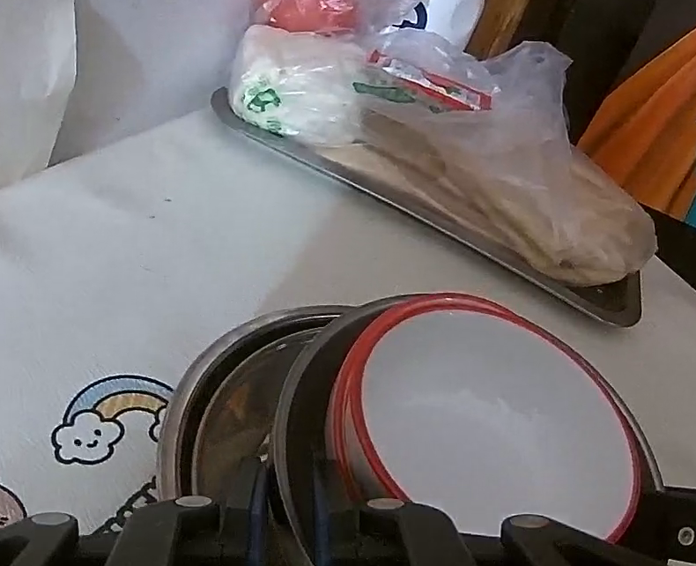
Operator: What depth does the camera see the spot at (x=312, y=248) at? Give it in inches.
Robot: Depth: 13.4in.
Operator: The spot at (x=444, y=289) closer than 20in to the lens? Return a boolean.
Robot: true
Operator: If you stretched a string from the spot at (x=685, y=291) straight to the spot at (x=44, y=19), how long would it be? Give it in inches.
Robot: It comes to 19.4in.
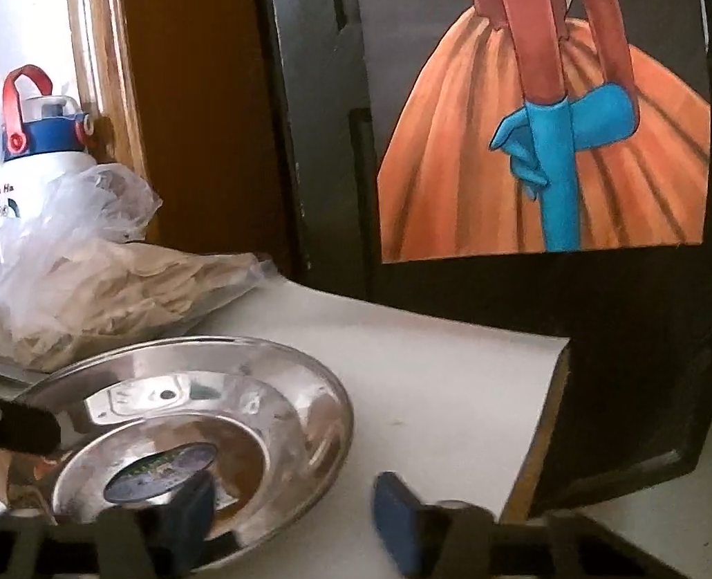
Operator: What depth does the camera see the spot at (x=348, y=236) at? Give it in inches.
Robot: Depth: 27.2in.
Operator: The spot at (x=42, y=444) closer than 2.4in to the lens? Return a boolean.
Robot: false
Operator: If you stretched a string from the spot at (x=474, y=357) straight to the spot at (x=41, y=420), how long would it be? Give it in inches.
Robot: It comes to 7.8in.
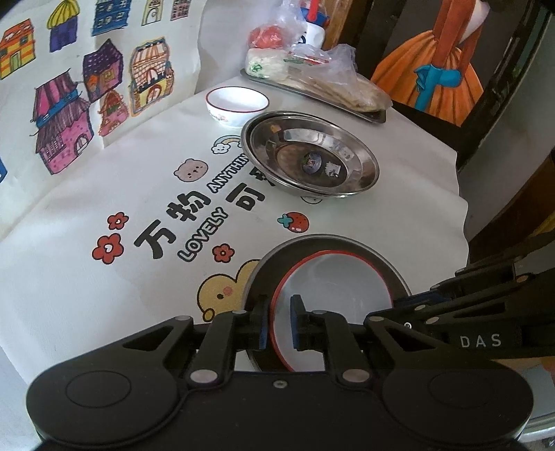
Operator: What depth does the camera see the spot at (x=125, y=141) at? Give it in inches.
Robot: Depth: 11.0in.
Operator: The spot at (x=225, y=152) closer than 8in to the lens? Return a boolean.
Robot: false
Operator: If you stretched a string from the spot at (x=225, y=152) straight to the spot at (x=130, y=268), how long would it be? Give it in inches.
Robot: It comes to 7.2in.
